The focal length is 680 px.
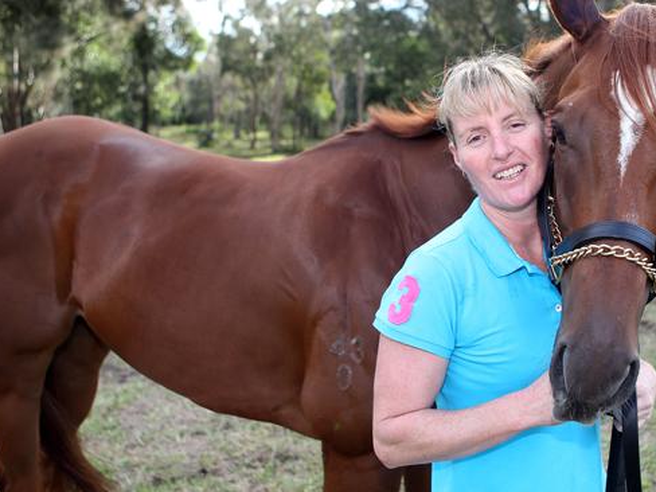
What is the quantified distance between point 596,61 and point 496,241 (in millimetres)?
432

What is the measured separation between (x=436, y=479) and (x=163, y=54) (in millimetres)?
32736

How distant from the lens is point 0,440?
2.70 metres

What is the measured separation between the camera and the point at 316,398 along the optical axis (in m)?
2.05

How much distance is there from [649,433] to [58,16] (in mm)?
16327

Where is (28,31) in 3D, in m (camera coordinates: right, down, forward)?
(-8.32, -5.97, 19.06)

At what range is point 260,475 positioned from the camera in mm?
3495

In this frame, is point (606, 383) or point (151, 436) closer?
point (606, 383)

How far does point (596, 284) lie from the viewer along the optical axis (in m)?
1.15

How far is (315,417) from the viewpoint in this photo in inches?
81.2

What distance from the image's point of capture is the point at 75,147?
264 cm

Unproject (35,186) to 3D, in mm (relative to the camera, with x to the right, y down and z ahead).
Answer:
(-1102, -225, 2581)

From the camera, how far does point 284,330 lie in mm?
2156

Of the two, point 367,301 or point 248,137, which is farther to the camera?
point 248,137

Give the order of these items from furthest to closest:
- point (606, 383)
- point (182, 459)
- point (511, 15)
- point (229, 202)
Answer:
point (511, 15)
point (182, 459)
point (229, 202)
point (606, 383)

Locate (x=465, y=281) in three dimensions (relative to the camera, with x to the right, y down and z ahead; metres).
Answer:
(0.26, 0.07, 1.29)

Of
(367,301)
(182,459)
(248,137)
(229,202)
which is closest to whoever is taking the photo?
(367,301)

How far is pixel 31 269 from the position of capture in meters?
2.57

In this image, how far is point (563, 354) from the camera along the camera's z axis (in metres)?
1.11

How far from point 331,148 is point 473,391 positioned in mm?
1247

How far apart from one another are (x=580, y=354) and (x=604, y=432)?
3.37 metres

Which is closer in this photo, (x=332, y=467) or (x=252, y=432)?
(x=332, y=467)

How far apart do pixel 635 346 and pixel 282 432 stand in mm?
3139
